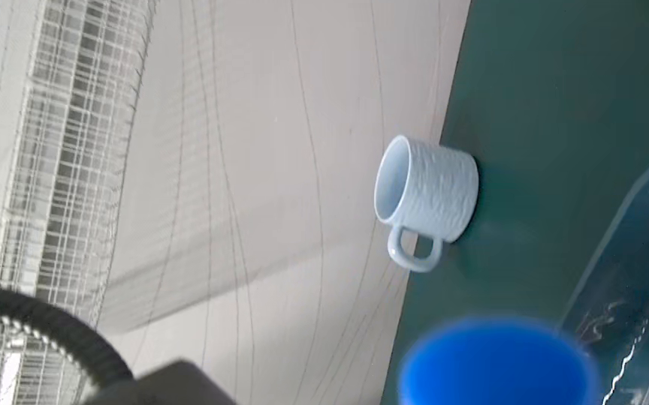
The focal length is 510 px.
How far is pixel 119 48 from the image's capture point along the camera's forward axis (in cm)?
59.6

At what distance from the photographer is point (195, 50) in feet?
2.084

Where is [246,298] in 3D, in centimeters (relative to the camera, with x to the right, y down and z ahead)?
(-8.6, 11.0, 65.4)

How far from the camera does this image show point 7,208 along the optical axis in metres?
0.583

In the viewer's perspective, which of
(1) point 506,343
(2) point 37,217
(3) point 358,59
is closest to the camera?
(1) point 506,343

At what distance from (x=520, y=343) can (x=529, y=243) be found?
397 millimetres

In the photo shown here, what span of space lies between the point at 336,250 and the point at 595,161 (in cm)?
36.4

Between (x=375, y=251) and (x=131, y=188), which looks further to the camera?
(x=375, y=251)

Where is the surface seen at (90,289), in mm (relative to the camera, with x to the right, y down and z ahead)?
(-225, 88, 604)

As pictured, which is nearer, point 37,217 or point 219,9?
point 37,217

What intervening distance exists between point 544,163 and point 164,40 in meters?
0.417

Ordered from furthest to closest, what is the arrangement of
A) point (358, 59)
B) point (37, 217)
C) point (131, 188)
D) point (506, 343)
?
point (358, 59)
point (131, 188)
point (37, 217)
point (506, 343)

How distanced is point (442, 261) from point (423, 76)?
24.1cm

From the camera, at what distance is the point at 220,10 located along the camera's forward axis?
639mm

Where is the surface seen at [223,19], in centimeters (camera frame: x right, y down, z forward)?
(-9.7, -18.1, 63.9)

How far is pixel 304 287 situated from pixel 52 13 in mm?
342

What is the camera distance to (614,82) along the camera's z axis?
382 mm

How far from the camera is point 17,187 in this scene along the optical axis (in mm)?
584

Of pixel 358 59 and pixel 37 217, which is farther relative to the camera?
pixel 358 59

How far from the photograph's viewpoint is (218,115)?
2.108ft

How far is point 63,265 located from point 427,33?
47.6cm

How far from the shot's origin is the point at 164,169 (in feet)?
2.079

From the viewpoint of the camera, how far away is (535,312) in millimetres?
404
